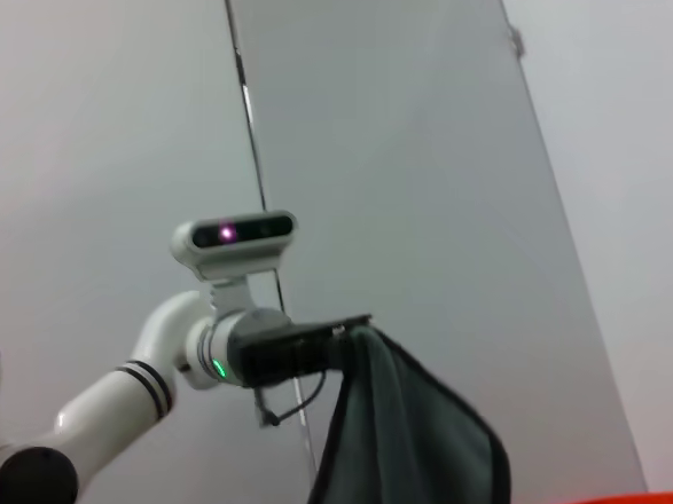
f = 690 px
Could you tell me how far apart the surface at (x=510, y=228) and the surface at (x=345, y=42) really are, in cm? 32.3 cm
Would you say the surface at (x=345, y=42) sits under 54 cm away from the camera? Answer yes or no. no
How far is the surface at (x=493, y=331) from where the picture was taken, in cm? 84.8 cm
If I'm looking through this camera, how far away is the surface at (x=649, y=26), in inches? 29.1 in
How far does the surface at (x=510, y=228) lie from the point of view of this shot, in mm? 890 mm
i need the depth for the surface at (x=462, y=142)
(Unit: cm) 90.7 cm
